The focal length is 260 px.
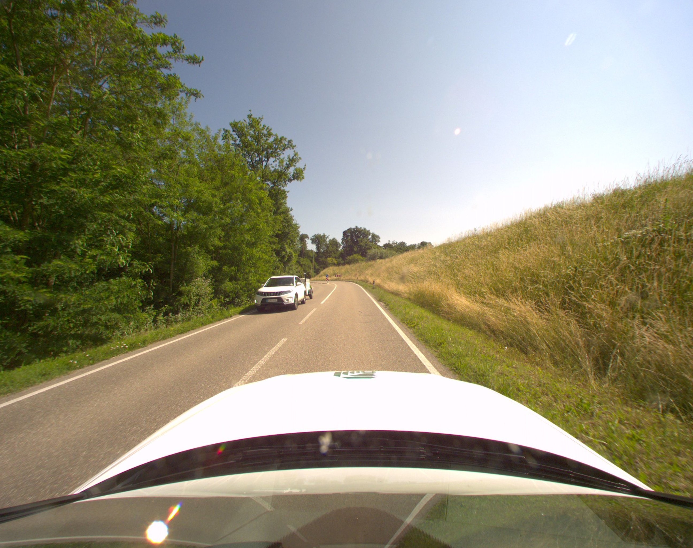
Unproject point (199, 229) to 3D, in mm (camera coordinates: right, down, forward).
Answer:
(-6992, -1929, 11953)

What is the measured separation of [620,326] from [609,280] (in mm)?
1632

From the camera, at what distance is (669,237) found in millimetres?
5491

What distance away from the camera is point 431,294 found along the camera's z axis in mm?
12071

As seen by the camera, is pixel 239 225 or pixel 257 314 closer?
pixel 257 314

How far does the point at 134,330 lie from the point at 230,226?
8492 mm

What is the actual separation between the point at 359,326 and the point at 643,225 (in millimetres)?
7573

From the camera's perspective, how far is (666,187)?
721 cm

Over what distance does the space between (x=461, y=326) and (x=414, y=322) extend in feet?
4.19

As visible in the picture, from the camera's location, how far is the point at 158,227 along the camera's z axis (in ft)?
41.2

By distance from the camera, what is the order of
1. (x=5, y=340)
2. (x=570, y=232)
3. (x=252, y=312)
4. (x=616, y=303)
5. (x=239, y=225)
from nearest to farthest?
(x=616, y=303) < (x=5, y=340) < (x=570, y=232) < (x=252, y=312) < (x=239, y=225)

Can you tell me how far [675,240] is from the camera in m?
5.15

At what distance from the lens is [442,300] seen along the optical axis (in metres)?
9.89

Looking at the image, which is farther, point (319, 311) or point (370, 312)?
point (319, 311)

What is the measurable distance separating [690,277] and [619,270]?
3.03 feet

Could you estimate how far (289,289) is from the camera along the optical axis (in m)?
12.0

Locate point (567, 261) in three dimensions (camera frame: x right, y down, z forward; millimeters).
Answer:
(5839, -305, 7015)

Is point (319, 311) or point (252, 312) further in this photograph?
point (252, 312)

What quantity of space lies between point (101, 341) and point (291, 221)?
88.7 ft

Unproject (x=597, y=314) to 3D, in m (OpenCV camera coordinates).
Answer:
(4.21, 0.71, 4.44)

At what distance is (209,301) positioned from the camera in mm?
15206

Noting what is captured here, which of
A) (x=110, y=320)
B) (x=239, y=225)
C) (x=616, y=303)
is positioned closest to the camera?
(x=616, y=303)

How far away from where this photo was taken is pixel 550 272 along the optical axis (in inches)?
285
